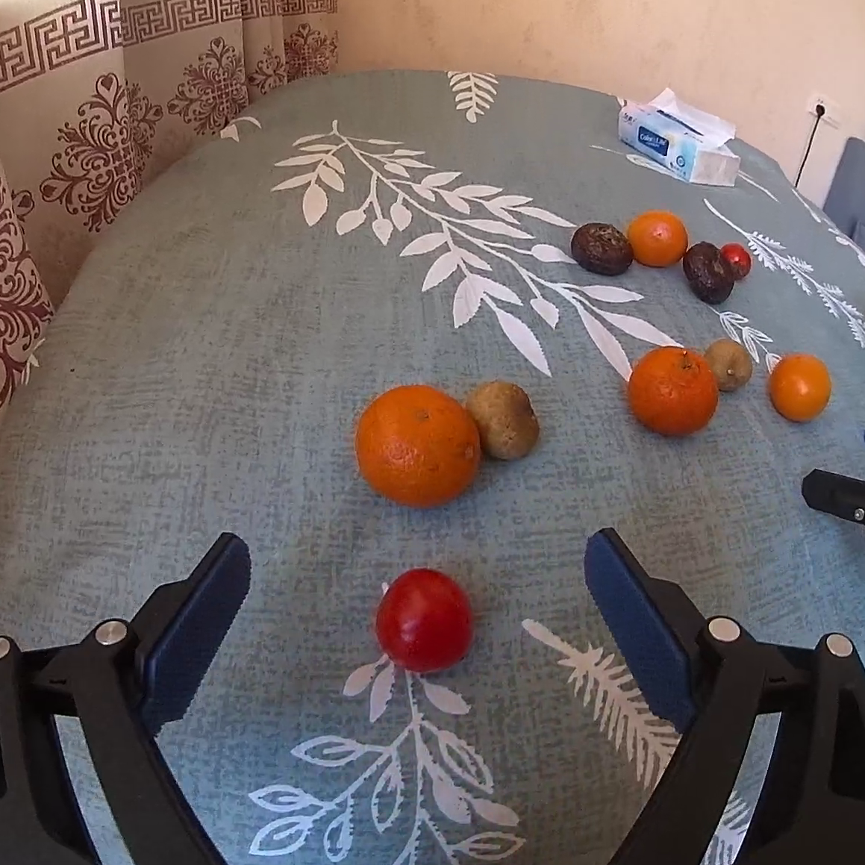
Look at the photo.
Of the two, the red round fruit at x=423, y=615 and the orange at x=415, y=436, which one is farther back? orange
